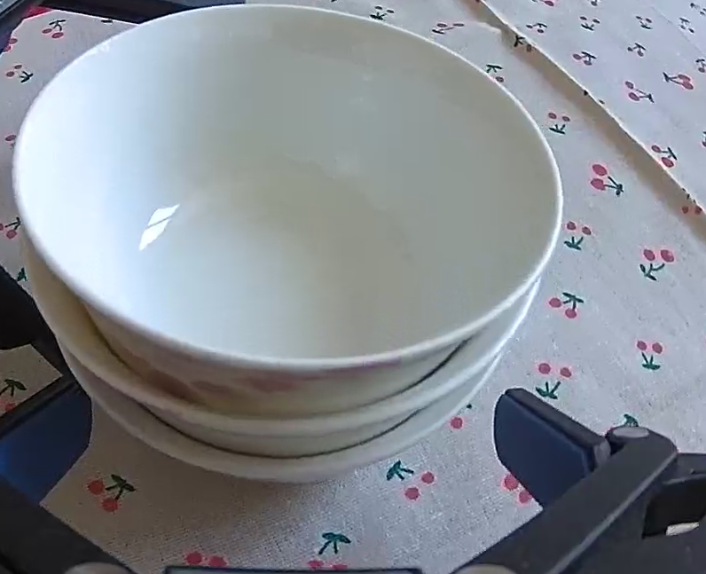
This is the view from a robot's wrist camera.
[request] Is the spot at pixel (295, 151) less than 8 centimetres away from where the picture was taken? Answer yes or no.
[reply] No.
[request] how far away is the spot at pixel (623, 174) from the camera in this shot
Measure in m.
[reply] The depth is 0.260 metres.
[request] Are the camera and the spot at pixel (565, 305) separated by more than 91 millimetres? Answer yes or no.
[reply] Yes.
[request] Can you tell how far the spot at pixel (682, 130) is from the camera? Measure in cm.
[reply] 28.2 centimetres from the camera.
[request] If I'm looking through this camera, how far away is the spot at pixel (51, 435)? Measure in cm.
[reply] 11.1 centimetres or so.
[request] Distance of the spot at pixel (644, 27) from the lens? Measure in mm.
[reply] The depth is 329 millimetres.
